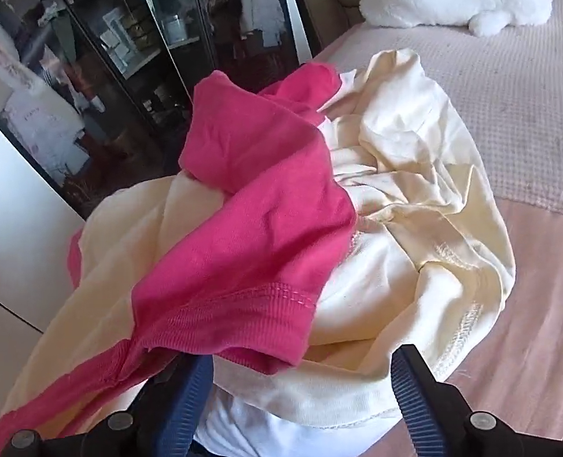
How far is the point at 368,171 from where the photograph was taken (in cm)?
23.6

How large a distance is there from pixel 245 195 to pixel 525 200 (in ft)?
0.81

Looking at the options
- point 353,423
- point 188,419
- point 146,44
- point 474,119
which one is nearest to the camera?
point 188,419

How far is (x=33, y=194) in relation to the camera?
2.793 feet

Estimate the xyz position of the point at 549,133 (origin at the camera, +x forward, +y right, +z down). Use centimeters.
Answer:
(24.5, 23.7, -9.0)

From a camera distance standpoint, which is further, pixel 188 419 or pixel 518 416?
pixel 518 416

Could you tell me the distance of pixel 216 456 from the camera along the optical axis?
20.1 centimetres

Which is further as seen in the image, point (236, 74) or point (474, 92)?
point (236, 74)

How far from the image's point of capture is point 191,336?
4.37 inches

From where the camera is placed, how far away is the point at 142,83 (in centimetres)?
107.6

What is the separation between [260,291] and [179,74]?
1.20 metres

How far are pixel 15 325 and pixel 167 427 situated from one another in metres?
1.15

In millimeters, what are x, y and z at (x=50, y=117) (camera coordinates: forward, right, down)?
(861, -690, -338)

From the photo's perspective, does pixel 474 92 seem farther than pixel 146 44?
No

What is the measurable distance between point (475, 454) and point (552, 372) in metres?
0.19

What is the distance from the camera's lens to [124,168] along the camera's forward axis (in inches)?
44.65

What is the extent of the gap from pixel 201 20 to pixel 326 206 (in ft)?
4.21

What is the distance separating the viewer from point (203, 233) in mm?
137

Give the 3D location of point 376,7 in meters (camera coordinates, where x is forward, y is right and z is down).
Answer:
(0.386, 0.117, -0.288)

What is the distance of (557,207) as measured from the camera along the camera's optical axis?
23.4 cm

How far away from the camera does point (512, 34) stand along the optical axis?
324 millimetres

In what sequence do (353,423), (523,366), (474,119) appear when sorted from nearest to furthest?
(353,423) < (523,366) < (474,119)

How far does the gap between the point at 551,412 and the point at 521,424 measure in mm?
23
